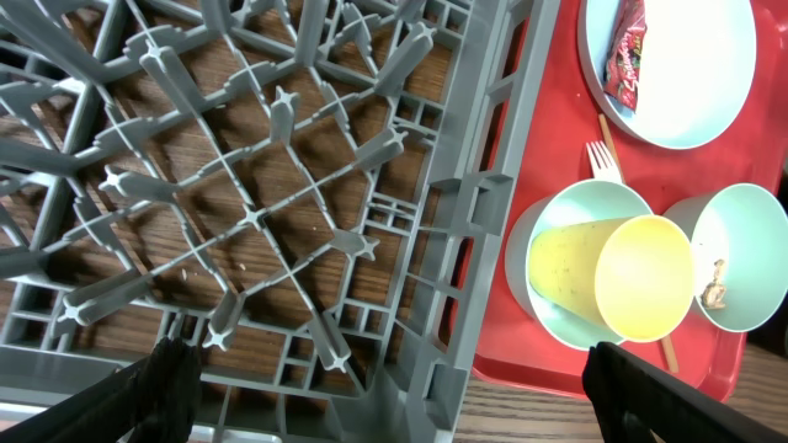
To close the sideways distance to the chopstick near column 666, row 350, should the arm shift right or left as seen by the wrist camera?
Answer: Right.
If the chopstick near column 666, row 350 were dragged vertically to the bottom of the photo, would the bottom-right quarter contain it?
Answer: Yes.
